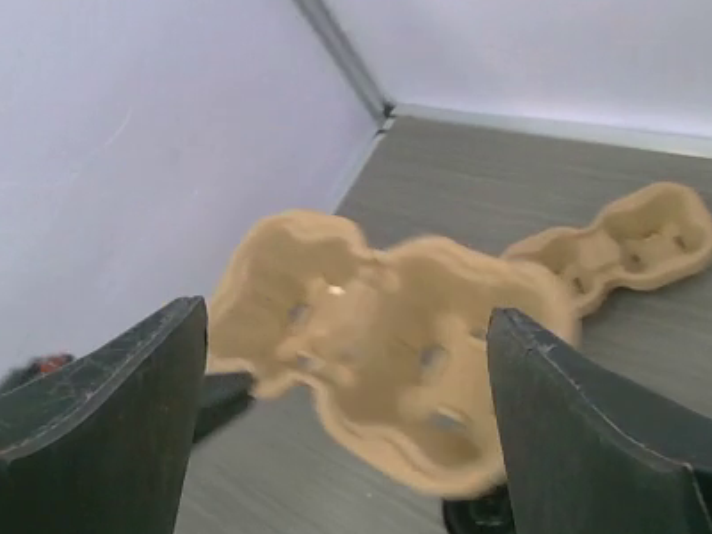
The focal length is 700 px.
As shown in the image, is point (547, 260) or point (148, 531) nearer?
point (148, 531)

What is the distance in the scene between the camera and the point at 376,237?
0.931 meters

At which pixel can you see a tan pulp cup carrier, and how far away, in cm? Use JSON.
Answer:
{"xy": [390, 333], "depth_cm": 32.8}

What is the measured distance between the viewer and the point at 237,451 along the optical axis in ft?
2.791

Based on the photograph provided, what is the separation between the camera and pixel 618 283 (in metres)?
0.671

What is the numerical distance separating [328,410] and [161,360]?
19.1 cm

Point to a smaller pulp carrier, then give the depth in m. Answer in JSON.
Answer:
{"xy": [622, 244], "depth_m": 0.710}

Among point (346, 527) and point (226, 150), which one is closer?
point (346, 527)

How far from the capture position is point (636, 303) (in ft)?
2.327

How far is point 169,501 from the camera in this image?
127mm

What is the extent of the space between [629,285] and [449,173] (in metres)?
0.329

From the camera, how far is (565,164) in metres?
0.845

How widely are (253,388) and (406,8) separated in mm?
664

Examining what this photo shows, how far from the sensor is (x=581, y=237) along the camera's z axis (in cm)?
70.8

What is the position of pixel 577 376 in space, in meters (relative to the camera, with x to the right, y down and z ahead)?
(0.032, 0.016, 0.102)

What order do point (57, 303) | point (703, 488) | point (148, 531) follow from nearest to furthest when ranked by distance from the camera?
point (703, 488) → point (148, 531) → point (57, 303)

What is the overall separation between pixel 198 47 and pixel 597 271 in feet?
1.760

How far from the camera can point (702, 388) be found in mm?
636

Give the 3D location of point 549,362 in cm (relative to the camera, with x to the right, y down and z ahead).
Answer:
(3.0, 1.5, 10.9)
